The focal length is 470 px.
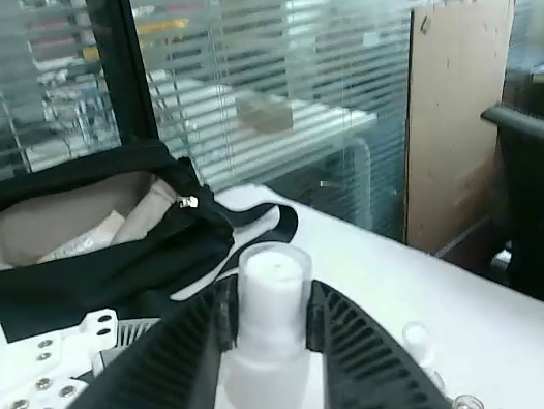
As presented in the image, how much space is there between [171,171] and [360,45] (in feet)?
2.39

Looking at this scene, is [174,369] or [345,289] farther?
[345,289]

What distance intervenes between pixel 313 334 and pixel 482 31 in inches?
61.26

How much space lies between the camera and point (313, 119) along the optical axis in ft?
3.80

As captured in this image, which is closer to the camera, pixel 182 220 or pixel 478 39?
pixel 182 220

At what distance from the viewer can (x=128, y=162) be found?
0.64 metres

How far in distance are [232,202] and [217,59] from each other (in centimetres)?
28.4

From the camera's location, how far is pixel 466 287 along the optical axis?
60.6 centimetres

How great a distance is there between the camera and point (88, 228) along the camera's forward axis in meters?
0.67

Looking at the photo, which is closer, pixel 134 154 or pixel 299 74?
pixel 134 154

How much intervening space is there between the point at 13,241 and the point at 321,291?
2.040 ft

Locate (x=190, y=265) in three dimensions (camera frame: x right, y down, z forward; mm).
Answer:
(-117, 88, 674)

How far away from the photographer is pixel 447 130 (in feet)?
4.84

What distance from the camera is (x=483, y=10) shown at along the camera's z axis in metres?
1.40

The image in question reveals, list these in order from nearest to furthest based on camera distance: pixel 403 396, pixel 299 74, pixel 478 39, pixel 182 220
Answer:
pixel 403 396 < pixel 182 220 < pixel 299 74 < pixel 478 39

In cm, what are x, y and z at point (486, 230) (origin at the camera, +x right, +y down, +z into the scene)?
(84.7, 10.2, 181.9)

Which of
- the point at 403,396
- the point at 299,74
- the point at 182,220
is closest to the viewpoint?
the point at 403,396

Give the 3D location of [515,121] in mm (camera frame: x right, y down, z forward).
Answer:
(314, -107, 599)

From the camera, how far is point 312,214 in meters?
0.82

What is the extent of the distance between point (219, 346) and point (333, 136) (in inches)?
44.83

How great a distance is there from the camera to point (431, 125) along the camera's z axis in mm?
1404

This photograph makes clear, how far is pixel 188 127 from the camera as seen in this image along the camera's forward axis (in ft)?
3.06

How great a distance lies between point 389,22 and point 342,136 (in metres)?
0.31
